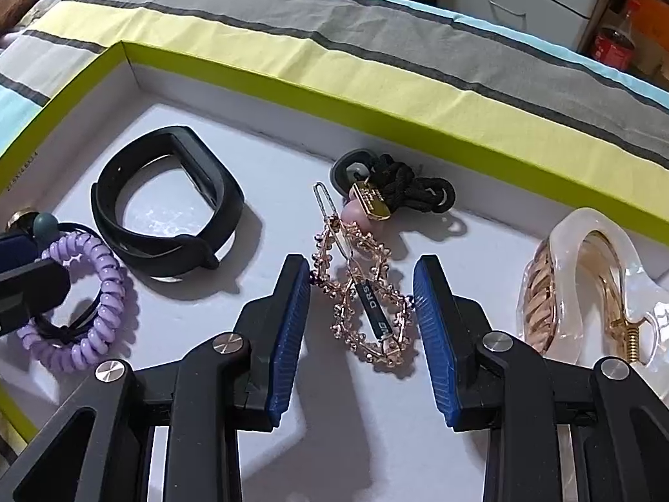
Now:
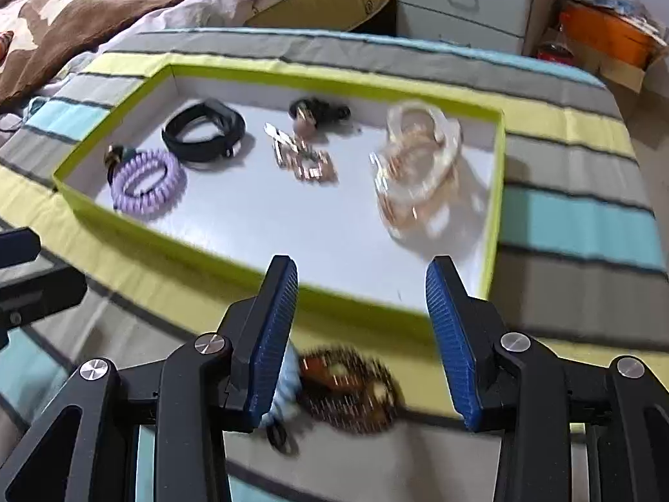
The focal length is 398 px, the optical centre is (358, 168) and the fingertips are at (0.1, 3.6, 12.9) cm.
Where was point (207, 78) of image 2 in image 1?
[181, 75]
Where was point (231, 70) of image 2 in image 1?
[221, 66]
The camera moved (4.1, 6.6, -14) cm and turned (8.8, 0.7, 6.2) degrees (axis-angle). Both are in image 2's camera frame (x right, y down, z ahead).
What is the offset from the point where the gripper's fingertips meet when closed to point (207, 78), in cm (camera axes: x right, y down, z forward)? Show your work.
In image 1: (181, 75)
Lens distortion: large, but it mostly cancels out here
Without the rotation = (181, 75) rotated by (-8.8, -0.7, -6.2) degrees = (173, 157)
Disparity in y = 157 - 78 = 79 px
Pixels from centre = 157 - 168 = -11 px
Depth = (focal length * move down - pixels from centre * move ahead) / disparity = (398 * 6.6 - (-11) * (-14)) / 79 = (2626.8 - 154) / 79 = 2472.8 / 79 = 31.3 cm
Right of the camera ≈ -12.8 cm
Down from the camera ≈ -7.6 cm
Offset = (right, down, depth) - fingertips = (-12.8, -7.6, 31.3) - (0.1, 3.6, 12.9) = (-12.9, -11.2, 18.4) cm
Between the fingers? no
